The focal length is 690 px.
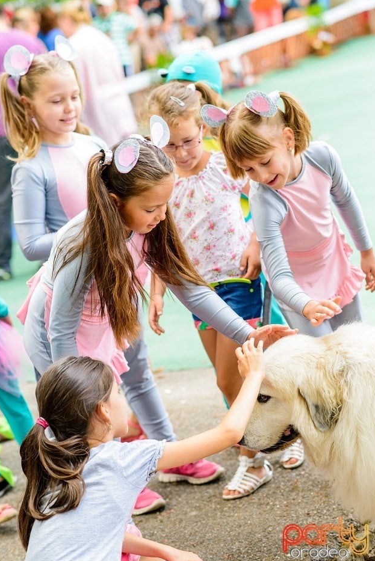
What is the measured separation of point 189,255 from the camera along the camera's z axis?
10.6 feet

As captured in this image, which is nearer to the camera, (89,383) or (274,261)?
(89,383)

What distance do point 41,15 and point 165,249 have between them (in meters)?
6.42

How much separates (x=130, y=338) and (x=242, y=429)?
0.63 meters

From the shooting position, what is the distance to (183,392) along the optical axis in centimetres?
434

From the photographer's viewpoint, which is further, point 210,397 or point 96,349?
point 210,397

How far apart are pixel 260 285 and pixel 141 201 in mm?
1052

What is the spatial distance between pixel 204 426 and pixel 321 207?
152cm

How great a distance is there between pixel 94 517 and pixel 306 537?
104 centimetres

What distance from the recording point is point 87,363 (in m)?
2.24

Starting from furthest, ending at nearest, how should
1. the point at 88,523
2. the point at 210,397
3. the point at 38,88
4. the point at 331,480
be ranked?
the point at 210,397 → the point at 38,88 → the point at 331,480 → the point at 88,523

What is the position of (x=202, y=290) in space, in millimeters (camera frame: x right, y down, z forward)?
(61, 41, 2761)

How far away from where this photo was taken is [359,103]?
9.96 m

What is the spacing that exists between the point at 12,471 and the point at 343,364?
7.47 ft

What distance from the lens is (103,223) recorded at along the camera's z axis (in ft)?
7.80

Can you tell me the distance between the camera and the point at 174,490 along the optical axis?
134 inches

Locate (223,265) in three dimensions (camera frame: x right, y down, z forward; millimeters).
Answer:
(168, -70, 3201)

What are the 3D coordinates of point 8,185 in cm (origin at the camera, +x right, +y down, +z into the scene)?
(-179, -95, 688)

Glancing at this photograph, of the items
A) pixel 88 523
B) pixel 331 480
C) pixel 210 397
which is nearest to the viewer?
pixel 88 523

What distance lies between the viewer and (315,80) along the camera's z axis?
1231 cm

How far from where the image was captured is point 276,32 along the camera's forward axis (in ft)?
48.4

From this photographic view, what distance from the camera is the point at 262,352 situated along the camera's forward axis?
2.42 metres

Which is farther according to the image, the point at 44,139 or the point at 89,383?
the point at 44,139
